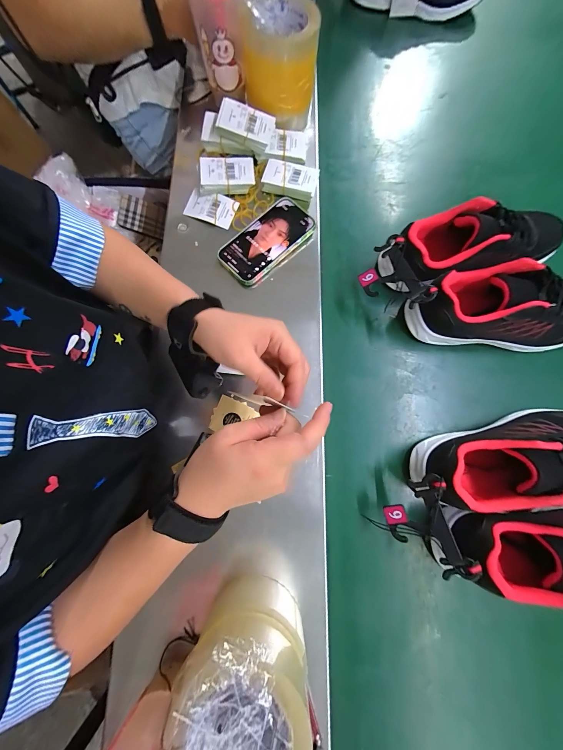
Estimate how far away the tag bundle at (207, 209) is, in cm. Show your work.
Edge pixels: (188, 200), (234, 216)
Actual span across the view ≈ 7.7 cm
Apparent span = sqrt((234 - 188)^2 + (216 - 200)^2) = 49 px
Focal length ≈ 270 px
Depth = focal length * actual span / apparent span = 270 * 7.7 / 49 = 42.4 cm
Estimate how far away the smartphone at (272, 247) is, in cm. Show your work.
Edge pixels: (230, 273), (304, 211)
Actual span across the view ≈ 14.8 cm
Apparent span = sqrt((304 - 230)^2 + (273 - 211)^2) = 97 px
Depth = focal length * actual span / apparent span = 270 * 14.8 / 97 = 41.2 cm
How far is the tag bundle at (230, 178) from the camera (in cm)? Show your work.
Edge pixels: (199, 175), (255, 175)
Actual span across the view ≈ 8.8 cm
Apparent span = 255 - 199 = 56 px
Depth = focal length * actual span / apparent span = 270 * 8.8 / 56 = 42.4 cm
